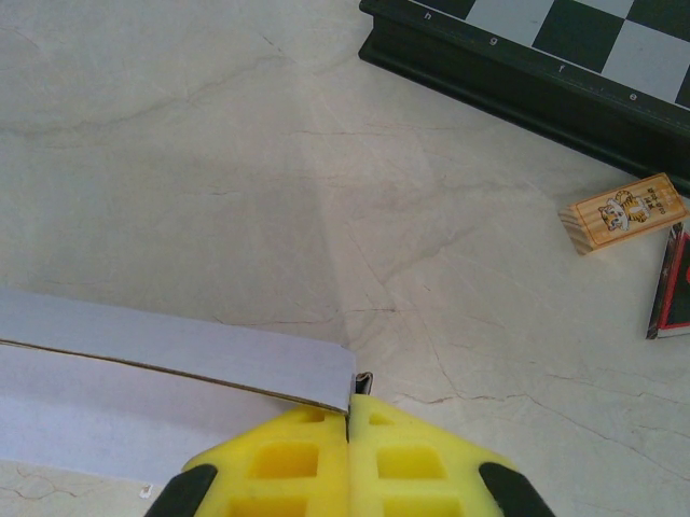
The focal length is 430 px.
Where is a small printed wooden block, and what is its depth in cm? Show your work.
Location: (648, 205)
Edges: (569, 233), (678, 195)
Size in pixels = sqrt((678 - 569)**2 + (233 - 195)**2) = 115 px
Actual size ~ 6.2 cm
Distance = focal length * actual size / size in pixels = 430 * 6.2 / 115 = 23.2 cm
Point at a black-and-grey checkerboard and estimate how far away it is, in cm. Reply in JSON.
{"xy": [631, 42], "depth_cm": 23.0}
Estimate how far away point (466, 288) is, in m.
0.24
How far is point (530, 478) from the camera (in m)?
0.21
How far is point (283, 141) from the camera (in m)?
0.27
